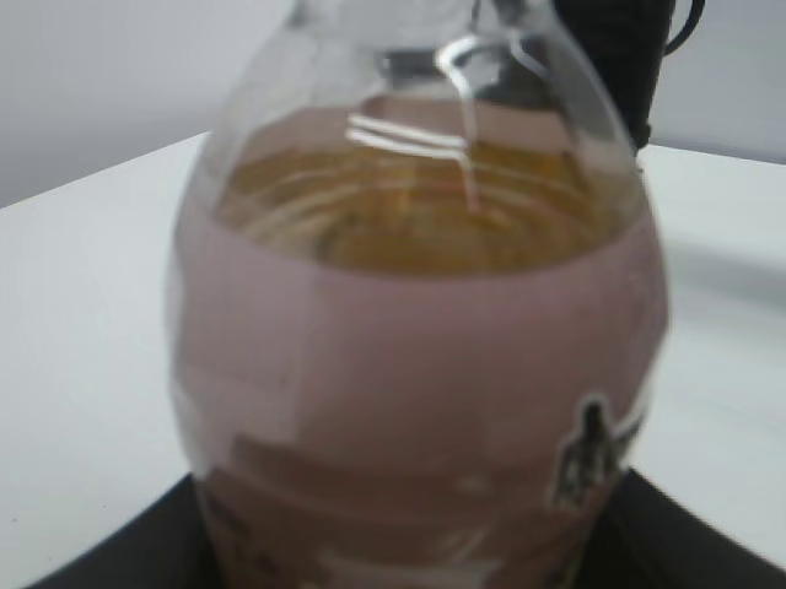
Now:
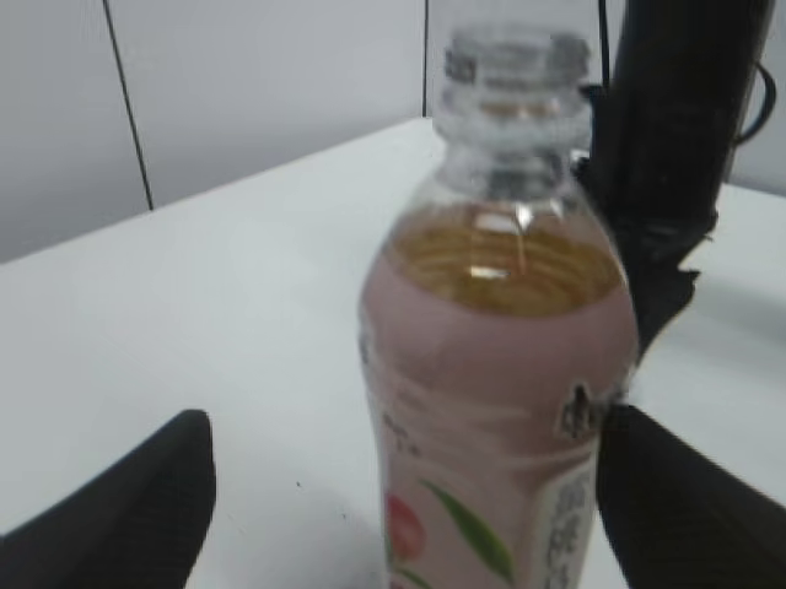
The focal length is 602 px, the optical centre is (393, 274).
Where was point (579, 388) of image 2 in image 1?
[591, 410]
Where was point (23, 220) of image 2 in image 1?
out of view
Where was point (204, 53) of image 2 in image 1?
[26, 19]
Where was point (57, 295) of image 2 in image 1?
out of view
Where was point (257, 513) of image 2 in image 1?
out of view
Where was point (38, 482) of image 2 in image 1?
out of view
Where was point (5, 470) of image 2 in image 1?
out of view
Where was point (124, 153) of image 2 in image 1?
out of view
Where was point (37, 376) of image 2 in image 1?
out of view
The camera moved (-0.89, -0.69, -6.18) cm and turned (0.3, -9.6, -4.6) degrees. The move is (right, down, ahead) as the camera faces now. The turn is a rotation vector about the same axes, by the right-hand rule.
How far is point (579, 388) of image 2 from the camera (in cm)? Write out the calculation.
Same point in image 1: (591, 410)
Lens distortion: small
Without the rotation = (591, 410) rotated by (-0.3, 9.6, 4.6) degrees = (698, 444)
Disparity in x = 698 - 579 = 119 px
Pixels from centre = 698 - 393 = 305 px
Depth = (focal length * move right - pixels from centre * move ahead) / disparity = (602 * (-0.89) - 305 * (-6.18)) / 119 = (-535.78 - (-1884.9)) / 119 = 1349.12 / 119 = 11.3 cm
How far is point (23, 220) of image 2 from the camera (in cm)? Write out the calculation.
Same point in image 1: out of view, so can't triangulate
Estimated depth ~ 51.9 cm
